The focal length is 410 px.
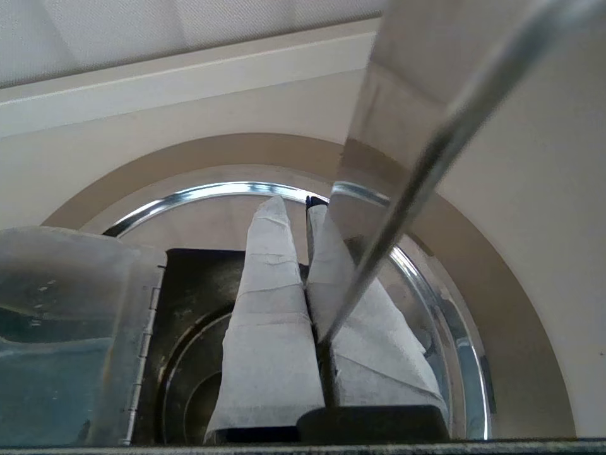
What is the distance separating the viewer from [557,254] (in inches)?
9.68

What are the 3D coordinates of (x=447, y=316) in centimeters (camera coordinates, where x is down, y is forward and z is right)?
(4.7, 22.2, 7.6)

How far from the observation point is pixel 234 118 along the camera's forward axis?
0.272 m

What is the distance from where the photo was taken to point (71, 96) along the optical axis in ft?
0.824

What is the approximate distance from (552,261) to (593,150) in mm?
92

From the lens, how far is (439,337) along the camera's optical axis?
21.7 cm

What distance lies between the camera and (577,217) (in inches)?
10.17

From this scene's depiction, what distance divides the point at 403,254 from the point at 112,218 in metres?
0.170

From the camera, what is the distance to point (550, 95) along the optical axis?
0.301 m

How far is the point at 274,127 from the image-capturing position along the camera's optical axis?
10.67 inches

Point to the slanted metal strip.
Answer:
(416,184)

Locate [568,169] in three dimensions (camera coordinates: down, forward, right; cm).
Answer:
(-3.7, 27.4, 16.9)

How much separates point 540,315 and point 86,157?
0.936 ft

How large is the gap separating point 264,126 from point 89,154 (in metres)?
0.117

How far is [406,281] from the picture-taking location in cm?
22.9
